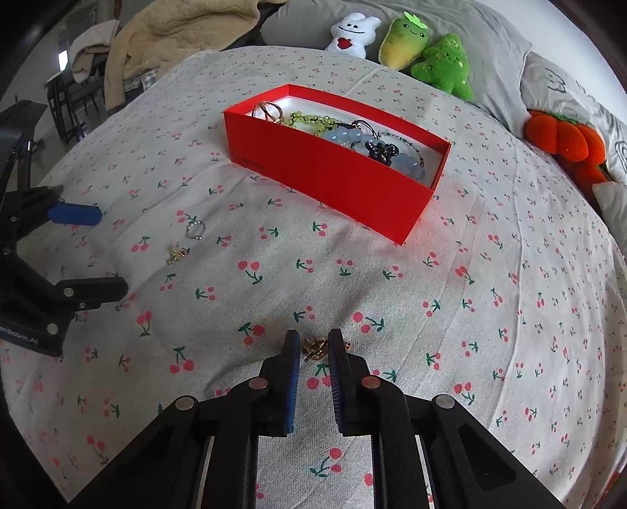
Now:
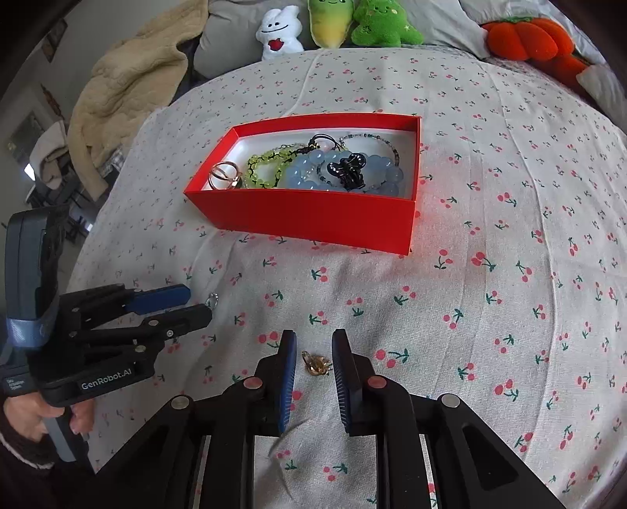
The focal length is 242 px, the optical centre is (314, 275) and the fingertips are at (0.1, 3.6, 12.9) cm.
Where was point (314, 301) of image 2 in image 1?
[306, 249]
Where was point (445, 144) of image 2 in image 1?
[458, 179]
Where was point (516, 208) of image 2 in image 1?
[501, 250]
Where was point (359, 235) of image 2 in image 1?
[366, 211]
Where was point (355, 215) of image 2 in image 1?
[375, 186]
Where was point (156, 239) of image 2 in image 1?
[166, 148]
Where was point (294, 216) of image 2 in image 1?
[319, 170]
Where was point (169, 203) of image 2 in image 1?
[193, 124]
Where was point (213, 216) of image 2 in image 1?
[235, 146]
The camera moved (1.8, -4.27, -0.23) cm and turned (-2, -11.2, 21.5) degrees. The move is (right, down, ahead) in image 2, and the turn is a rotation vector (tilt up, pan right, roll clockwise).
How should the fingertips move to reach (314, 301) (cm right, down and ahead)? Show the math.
Match in image 1: (306, 249)
Lens distortion: small
Corrected for the turn = (306, 249) rotated by (2, 11.2, -21.5) degrees = (342, 236)
Parallax in y = 236 − 301 = -65 px
Pixels from centre = 236 − 275 = -39 px
Depth = (focal length × move down − pixels from centre × move ahead) / parallax = (242 × (-4.27) − (-39) × (-0.23)) / (-65) = (-1033.34 − 8.97) / (-65) = -1042.31 / (-65) = 16.0 cm
Right of the camera = (x − centre x) × depth / focal length = (314 − 314) × 16.0 / 242 = 0.0 cm
Down from the camera = (y − centre y) × depth / focal length = (301 − 275) × 16.0 / 242 = 1.7 cm
Offset = (right, down, depth) − fingertips = (0.0, 1.7, 16.0) − (0.1, 3.6, 12.9) = (-0.1, -1.9, 3.1) cm
Would closing now pinch that exact spot? no
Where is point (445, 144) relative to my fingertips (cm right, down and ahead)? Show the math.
Match in image 1: (458, 179)
Lens distortion: too large to triangulate
Depth ≈ 18.3 cm
Right of the camera ≈ 12.6 cm
Down from the camera ≈ -12.6 cm
Offset = (right, down, depth) − fingertips = (12.6, -12.6, 18.3) − (0.1, 3.6, 12.9) = (12.5, -16.2, 5.4) cm
Would closing now pinch that exact spot? no
